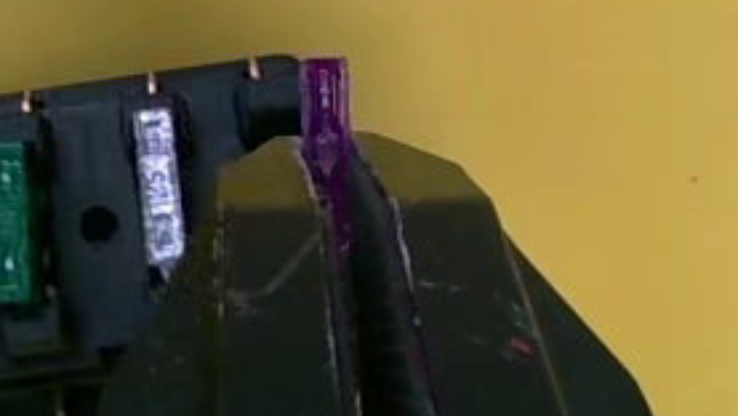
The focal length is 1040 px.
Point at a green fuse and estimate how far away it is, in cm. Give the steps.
Pixel: (11, 204)
Opposite edges: (9, 142), (14, 304)
Size in the image = sqrt((14 - 9)^2 + (304 - 142)^2) = 162 px
Physical size ≈ 2.2 cm
Distance from the camera = focal length * physical size / size in the image = 1040 * 2.2 / 162 = 14.1 cm
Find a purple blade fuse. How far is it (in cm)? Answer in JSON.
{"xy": [326, 137], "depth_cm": 9.6}
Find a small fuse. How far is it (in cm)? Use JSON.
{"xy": [155, 124], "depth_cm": 14.5}
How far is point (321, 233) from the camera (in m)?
0.076
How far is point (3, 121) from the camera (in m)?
0.147
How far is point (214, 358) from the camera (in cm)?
6.7
